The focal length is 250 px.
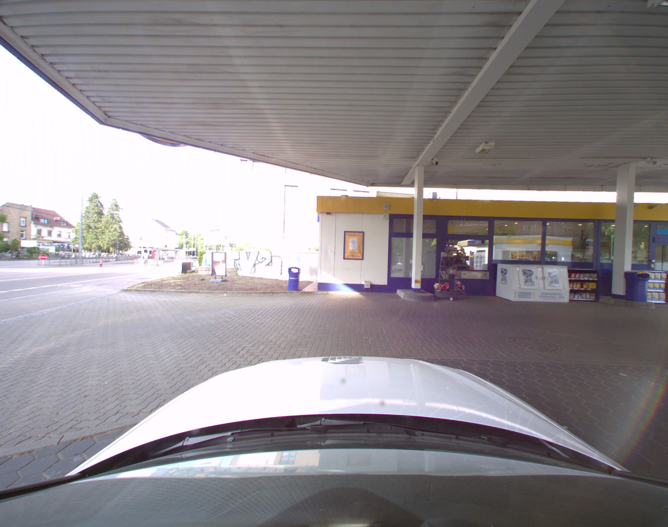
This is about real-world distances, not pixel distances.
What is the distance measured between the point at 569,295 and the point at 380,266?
6533 millimetres

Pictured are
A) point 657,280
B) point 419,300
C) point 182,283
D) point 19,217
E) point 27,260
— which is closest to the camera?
point 419,300

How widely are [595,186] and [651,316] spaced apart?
6597 mm

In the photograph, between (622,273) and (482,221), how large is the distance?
4425 mm

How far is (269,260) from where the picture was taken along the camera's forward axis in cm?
1650

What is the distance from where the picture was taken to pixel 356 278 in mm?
9378

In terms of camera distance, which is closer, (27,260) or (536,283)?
(536,283)

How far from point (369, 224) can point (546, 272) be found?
6.06 meters

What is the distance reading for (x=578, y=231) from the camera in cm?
1218

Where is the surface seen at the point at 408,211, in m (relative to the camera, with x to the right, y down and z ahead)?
(2.56, -1.82, 9.16)

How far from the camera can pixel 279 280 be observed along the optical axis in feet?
50.4

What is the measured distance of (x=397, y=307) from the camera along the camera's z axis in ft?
23.1

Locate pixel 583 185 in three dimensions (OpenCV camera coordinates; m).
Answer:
(10.33, -3.18, 10.53)

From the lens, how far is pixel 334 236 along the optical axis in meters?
9.38

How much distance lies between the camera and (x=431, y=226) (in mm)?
9377

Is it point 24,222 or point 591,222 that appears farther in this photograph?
point 24,222

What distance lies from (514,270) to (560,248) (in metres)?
7.14

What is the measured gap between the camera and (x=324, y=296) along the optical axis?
8724mm

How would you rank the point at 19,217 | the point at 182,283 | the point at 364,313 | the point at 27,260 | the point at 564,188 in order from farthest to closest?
the point at 19,217
the point at 27,260
the point at 182,283
the point at 564,188
the point at 364,313

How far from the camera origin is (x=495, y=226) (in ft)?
36.7

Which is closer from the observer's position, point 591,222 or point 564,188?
point 591,222

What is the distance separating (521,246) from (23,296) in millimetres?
23262

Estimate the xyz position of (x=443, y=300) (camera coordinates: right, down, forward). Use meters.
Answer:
(3.41, 1.23, 8.12)
